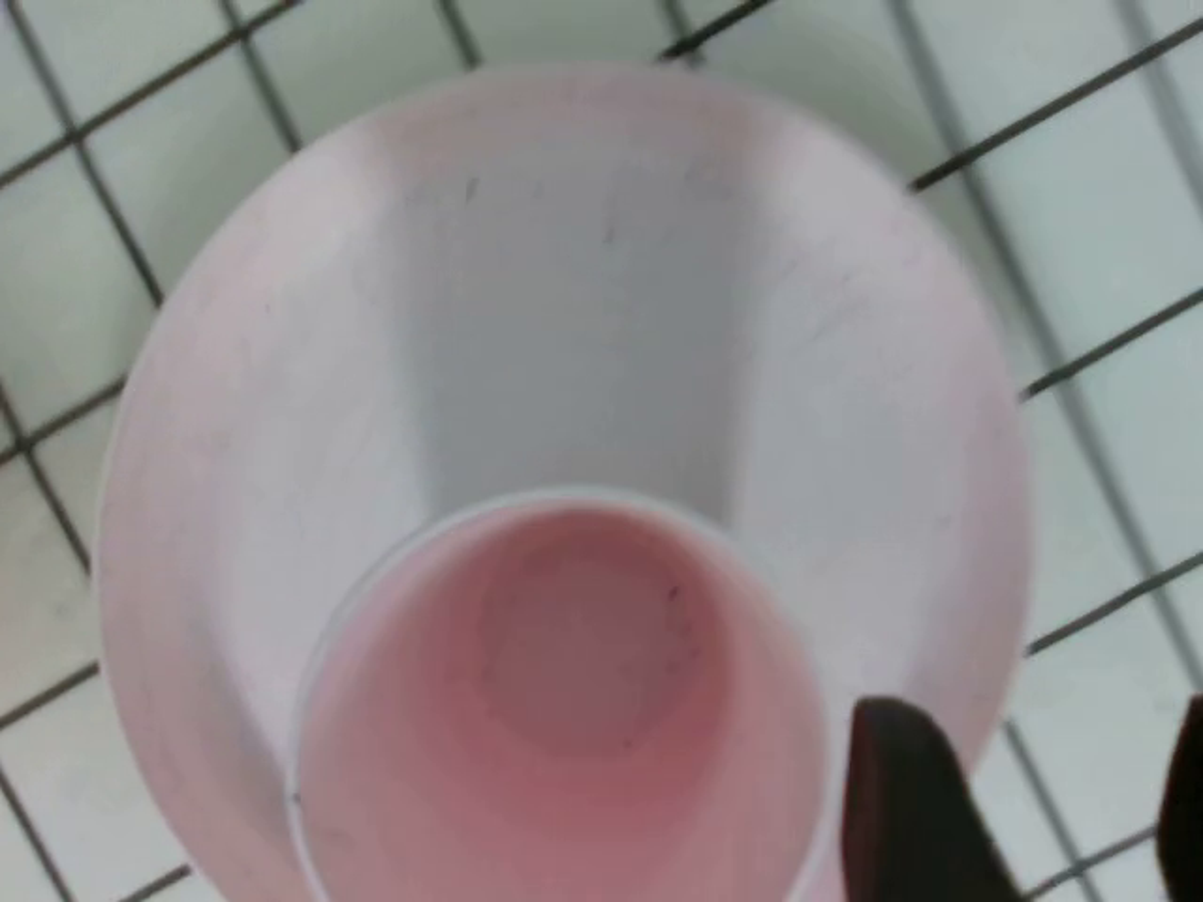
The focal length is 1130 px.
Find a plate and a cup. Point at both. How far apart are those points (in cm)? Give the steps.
Plate: at (566, 282), depth: about 27.2 cm
Cup: at (566, 715), depth: about 27.5 cm
Difference across the image: about 10.4 cm
Depth difference = 27.5 - 27.2 = 0.3 cm
Distance = sqrt(difference across the image^2 + depth difference^2) = sqrt(10.4^2 + 0.3^2) = 10.4 cm
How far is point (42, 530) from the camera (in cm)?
28.9
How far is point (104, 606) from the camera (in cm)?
26.9
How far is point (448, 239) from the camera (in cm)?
27.2
